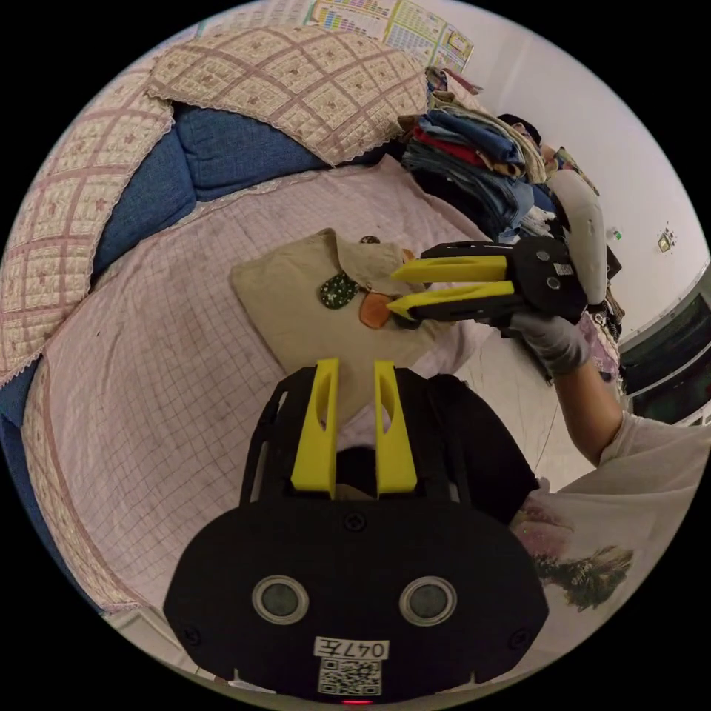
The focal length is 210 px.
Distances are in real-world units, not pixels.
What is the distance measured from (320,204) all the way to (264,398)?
651 millimetres

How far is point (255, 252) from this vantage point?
452mm

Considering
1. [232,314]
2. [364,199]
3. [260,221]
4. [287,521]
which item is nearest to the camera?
[287,521]

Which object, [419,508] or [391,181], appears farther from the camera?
[391,181]

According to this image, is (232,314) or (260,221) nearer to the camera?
(232,314)

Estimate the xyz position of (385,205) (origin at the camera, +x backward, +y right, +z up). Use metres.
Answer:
(-0.653, 0.100, 0.597)

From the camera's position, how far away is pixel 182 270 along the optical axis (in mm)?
387

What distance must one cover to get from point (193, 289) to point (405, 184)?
977 mm

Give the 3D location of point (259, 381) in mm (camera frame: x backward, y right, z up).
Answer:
(-340, -177, -35)

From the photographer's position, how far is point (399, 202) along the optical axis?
2.253ft

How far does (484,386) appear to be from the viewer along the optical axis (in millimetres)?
1549

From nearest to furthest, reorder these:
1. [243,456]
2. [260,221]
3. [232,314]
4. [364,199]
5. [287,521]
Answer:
[287,521], [243,456], [232,314], [260,221], [364,199]

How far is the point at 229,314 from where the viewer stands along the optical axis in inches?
14.88

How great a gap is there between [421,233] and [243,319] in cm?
62.6

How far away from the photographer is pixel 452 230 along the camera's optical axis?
0.688m

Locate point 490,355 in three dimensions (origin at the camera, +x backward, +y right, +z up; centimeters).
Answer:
(-166.2, 119.9, 6.4)

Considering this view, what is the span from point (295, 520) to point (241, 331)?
40.4cm

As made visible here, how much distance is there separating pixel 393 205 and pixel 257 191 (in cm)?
53.2

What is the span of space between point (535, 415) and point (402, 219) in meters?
2.118

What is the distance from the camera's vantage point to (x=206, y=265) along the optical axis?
408 mm

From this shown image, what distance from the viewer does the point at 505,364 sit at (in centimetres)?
166.4

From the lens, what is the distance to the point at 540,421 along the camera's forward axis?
5.088 feet
